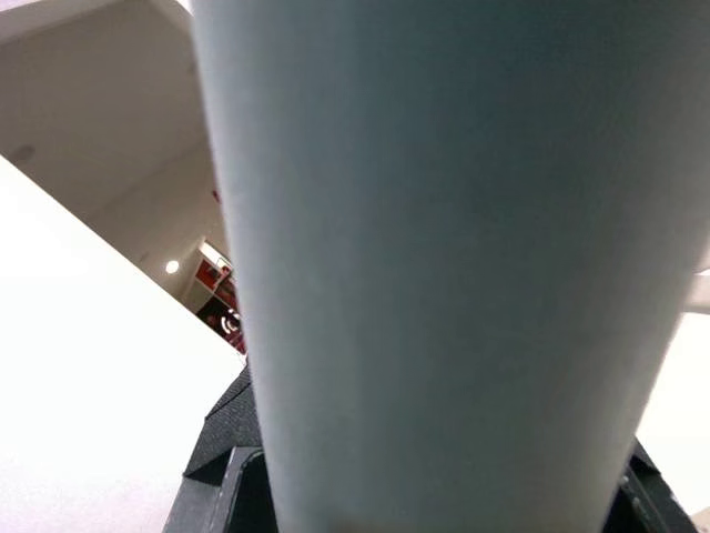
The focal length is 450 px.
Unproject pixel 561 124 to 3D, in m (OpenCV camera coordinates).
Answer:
(0.018, -0.012, 0.040)

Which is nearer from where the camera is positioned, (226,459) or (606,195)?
(606,195)

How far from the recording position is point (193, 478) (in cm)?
6.4

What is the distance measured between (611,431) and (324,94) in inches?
2.09

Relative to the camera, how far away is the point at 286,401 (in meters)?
0.058

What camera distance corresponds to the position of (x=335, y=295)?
0.156ft

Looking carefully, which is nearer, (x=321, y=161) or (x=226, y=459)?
(x=321, y=161)

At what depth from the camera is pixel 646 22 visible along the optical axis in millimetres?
38

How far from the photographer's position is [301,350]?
2.08 inches

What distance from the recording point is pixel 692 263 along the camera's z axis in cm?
5.0

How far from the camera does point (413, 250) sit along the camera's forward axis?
44 millimetres

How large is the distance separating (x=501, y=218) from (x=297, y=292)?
23mm

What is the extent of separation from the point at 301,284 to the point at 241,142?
0.016m

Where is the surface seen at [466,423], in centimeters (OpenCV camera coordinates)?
(1.3, 1.9, 5.2)

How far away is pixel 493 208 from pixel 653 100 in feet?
0.056

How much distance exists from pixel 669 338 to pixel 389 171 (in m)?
0.041

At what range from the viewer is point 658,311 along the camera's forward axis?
0.165 feet

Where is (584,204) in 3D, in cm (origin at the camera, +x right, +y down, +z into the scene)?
(2.2, -0.5, 4.2)

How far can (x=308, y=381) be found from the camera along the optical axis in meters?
0.054

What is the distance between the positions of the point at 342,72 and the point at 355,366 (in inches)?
1.19
